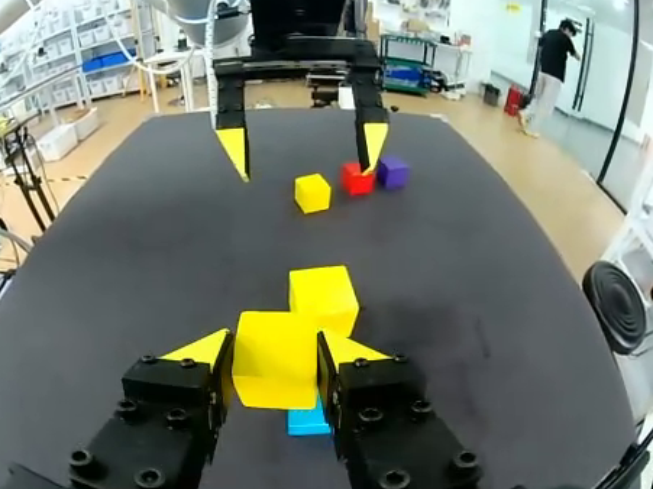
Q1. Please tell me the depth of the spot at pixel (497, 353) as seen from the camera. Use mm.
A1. 222 millimetres.

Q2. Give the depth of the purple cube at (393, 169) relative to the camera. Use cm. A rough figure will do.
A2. 38 centimetres.

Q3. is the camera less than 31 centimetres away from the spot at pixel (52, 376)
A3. Yes.

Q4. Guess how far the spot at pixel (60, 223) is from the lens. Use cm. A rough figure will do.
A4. 29 centimetres.

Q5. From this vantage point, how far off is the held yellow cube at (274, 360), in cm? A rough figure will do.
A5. 10 centimetres.

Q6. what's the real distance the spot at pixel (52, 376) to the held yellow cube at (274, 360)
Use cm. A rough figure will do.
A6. 22 centimetres.

